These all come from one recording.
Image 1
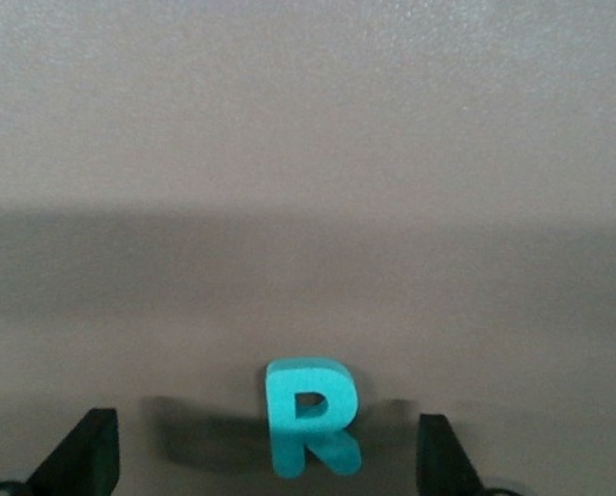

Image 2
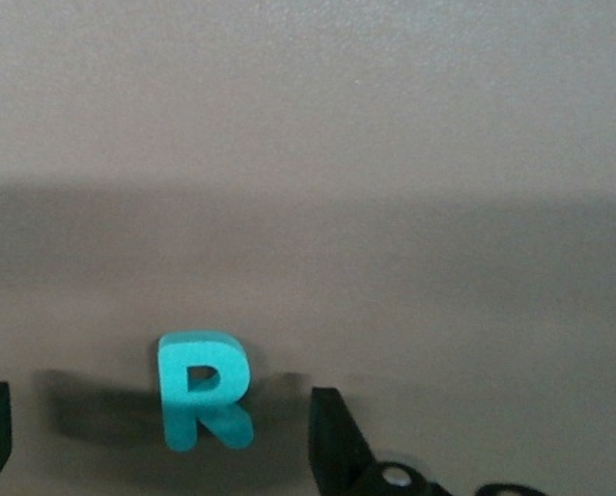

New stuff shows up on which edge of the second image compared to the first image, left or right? Right
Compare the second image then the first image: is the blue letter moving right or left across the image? Right
